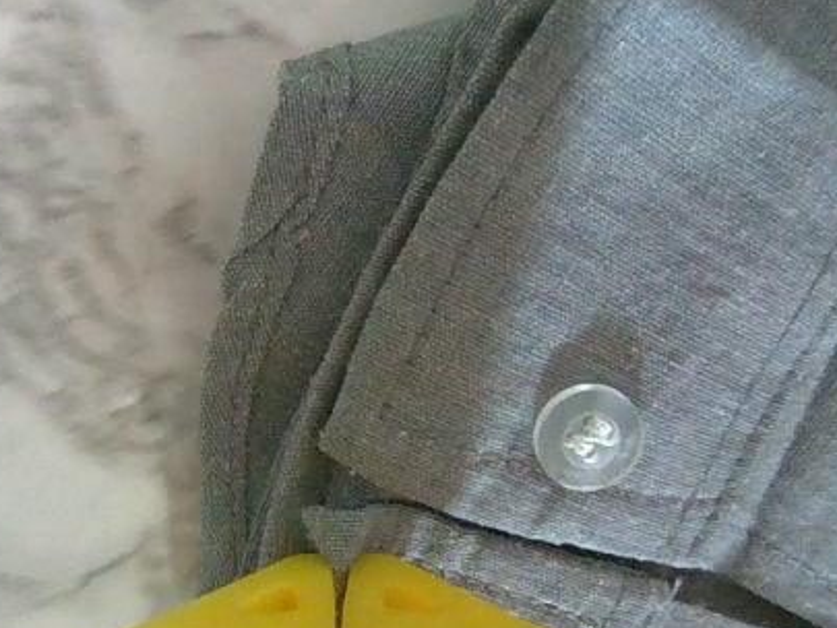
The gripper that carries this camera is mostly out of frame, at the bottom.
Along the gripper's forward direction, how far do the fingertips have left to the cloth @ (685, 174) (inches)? About 0.7 inches along the axis.
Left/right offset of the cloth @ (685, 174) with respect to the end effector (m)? Just about 0.037 metres to the right.
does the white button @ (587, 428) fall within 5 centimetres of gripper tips yes
